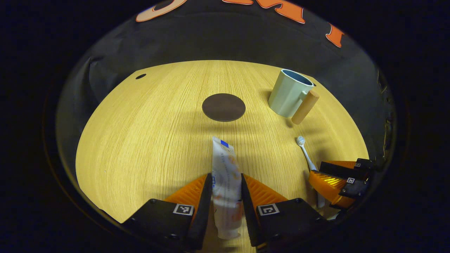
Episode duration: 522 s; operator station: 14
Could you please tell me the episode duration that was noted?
The noted episode duration is 522 s.
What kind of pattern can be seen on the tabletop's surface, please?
The tabletop has a light wood-grain pattern of fine lines.
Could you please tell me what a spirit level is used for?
A spirit level is used to check whether a surface is perfectly horizontal or vertical.
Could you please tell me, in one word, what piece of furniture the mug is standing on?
Table
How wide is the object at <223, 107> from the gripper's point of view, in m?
0.09 m
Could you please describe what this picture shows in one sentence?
A wide-angle view shows orange and black gripper fingers around a pale tube above a light wooden table, with a light-coloured mug, a toothbrush-like item and a dark round spot also in view.
